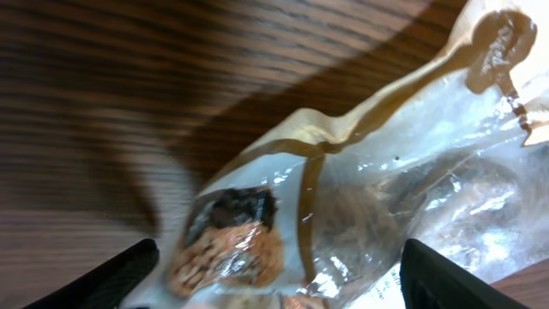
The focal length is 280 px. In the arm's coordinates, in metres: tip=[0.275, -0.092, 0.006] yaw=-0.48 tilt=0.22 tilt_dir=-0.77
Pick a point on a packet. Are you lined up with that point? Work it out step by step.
Packet: pixel (416, 167)
Going straight down, the gripper lands at: (272, 254)
Offset right in the picture ≈ 0.058 m
Offset up in the picture ≈ 0.021 m
Picture right, in the arm's axes = (cos(yaw), sin(yaw)) = (cos(-0.48), sin(-0.48)) = (0.887, -0.462)
Picture up, in the arm's axes = (-sin(yaw), cos(yaw)) = (0.462, 0.887)
Move = offset right × picture right + offset up × picture up = 0.058 × (0.887, -0.462) + 0.021 × (0.462, 0.887) = (0.061, -0.008) m
Target = tip + move = (0.275, -0.092) + (0.061, -0.008) = (0.336, -0.100) m
Length of the move = √(0.061² + (-0.008)²) = 0.062 m
Lined up (within 0.02 m)? 0.062 ≥ 0.02, so no
